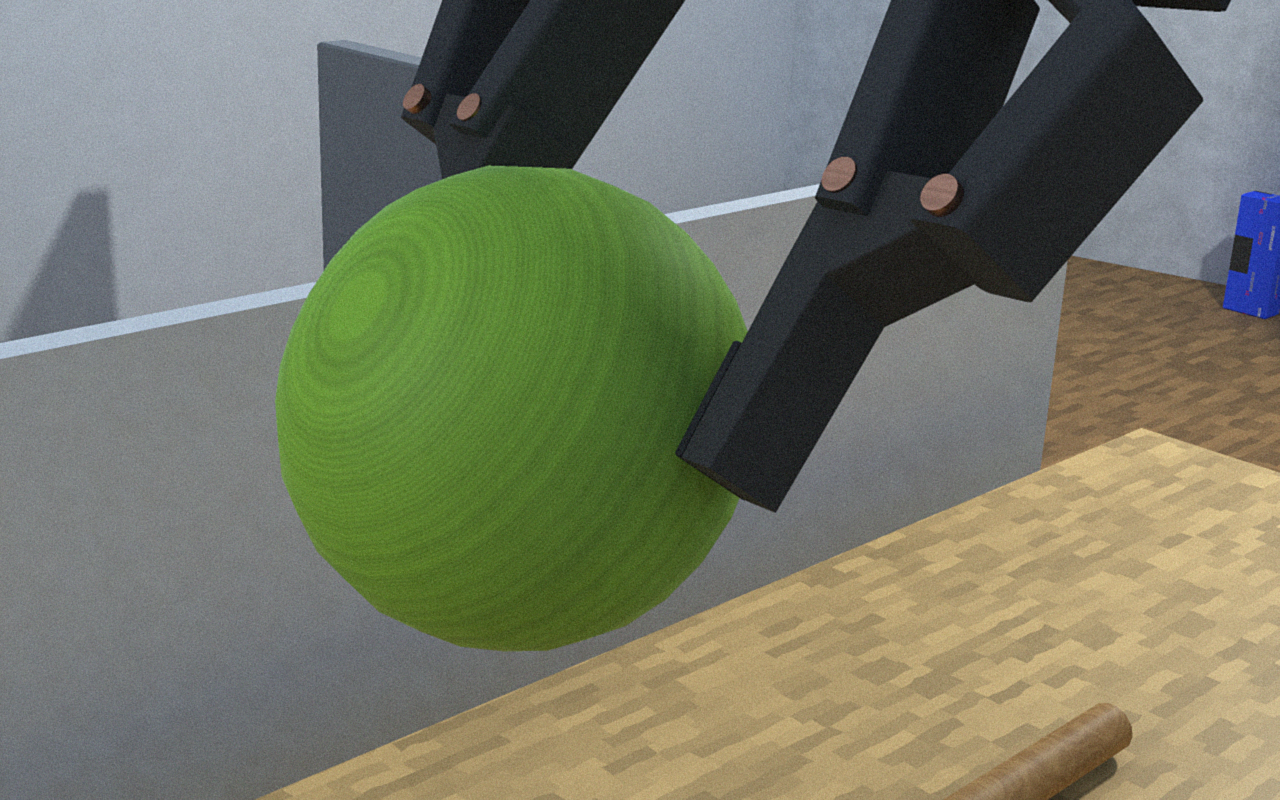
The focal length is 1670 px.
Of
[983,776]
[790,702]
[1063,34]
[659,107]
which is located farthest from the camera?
[659,107]

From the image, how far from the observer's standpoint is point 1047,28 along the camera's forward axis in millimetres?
4138

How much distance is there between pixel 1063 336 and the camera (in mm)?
3612

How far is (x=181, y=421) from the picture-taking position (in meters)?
0.78

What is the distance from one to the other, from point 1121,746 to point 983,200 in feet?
2.25

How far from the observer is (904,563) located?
3.336ft

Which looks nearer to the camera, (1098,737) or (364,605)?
(1098,737)

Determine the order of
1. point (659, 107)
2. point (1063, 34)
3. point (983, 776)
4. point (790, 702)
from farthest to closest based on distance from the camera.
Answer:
point (659, 107), point (790, 702), point (983, 776), point (1063, 34)

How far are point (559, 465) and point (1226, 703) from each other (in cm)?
76.8

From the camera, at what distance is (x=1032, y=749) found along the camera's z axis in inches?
30.55

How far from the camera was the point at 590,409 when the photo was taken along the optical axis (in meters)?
0.19

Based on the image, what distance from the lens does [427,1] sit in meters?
3.34

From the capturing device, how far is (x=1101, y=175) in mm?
185

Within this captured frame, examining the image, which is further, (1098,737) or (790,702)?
(790,702)

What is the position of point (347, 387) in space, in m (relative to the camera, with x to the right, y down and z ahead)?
(-0.034, -0.001, 0.195)

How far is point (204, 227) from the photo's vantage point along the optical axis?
299.7 cm

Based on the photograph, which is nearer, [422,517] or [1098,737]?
[422,517]

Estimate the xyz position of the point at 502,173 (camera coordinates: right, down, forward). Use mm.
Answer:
(-17, -28, 208)

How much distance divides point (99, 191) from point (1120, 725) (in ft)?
7.68

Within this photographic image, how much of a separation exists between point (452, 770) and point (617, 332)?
0.63 m

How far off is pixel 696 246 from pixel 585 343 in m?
0.03

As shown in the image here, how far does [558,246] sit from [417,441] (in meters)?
0.03

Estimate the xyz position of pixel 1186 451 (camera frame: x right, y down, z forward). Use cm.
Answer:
(39.6, 3.7, 121.1)
